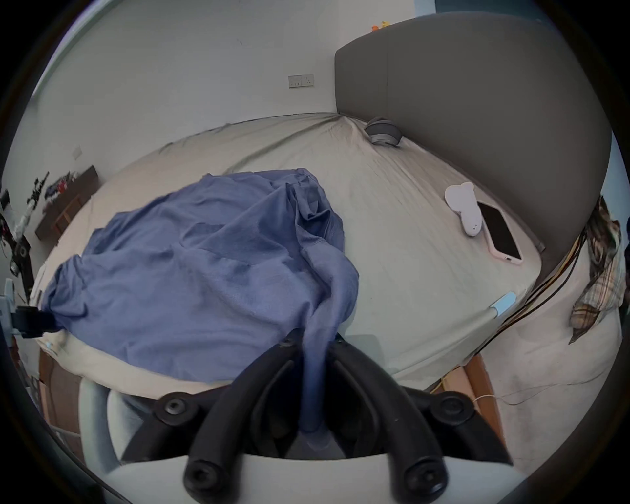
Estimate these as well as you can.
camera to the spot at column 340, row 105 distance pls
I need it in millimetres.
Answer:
The spot at column 340, row 105 sits about 1008 millimetres away.
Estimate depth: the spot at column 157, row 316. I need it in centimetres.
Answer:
I'd estimate 14.5 centimetres.
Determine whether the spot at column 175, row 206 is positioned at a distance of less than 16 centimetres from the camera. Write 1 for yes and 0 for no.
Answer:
0
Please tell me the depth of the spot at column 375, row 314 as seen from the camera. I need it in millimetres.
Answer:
Close to 158 millimetres.
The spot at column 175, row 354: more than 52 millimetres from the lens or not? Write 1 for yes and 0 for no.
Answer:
1
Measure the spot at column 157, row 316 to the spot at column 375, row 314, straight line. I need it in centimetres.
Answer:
Best guess: 22.5 centimetres.
